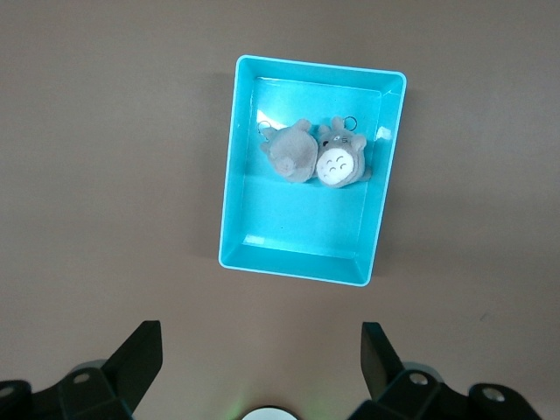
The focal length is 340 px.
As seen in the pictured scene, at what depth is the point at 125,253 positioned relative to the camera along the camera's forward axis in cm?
65.5

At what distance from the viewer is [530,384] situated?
0.657m

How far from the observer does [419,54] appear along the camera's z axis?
0.554m

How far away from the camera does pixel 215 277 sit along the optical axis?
0.653 meters

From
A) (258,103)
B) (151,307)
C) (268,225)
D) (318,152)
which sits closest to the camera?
(318,152)

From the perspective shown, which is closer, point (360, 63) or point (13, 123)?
point (360, 63)

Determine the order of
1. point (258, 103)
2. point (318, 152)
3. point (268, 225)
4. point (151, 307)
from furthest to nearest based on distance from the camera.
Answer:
point (151, 307)
point (268, 225)
point (258, 103)
point (318, 152)

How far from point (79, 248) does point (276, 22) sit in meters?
0.557

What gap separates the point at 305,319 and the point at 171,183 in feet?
1.195

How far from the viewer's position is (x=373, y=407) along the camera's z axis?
0.087m

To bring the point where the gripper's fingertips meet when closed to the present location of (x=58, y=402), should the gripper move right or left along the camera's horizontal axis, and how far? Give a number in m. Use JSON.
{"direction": "left", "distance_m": 0.056}

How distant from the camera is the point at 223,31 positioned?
56.6 cm

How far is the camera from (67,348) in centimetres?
70.5

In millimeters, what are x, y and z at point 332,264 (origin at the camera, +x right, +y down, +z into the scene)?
(86, 89, 592)

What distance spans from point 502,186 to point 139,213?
2.157ft

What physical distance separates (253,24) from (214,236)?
374mm

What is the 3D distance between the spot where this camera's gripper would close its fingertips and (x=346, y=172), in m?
0.399

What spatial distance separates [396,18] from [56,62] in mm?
588

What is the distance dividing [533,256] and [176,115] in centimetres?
68.8

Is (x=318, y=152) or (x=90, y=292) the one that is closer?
(x=318, y=152)

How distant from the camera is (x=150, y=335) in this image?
0.140 meters

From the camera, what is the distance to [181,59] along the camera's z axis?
57.8 cm

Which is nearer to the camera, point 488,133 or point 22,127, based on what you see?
point 488,133

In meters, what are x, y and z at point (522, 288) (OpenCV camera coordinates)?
(0.443, 0.138, 0.620)

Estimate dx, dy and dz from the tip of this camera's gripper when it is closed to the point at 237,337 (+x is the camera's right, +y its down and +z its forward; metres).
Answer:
(-0.080, 0.184, 0.511)

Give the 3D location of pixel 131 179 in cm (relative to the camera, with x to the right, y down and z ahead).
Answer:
(-28.0, -6.3, 62.6)

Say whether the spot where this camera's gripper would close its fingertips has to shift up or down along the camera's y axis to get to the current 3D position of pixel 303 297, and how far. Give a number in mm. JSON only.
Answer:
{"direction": "down", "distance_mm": 99}
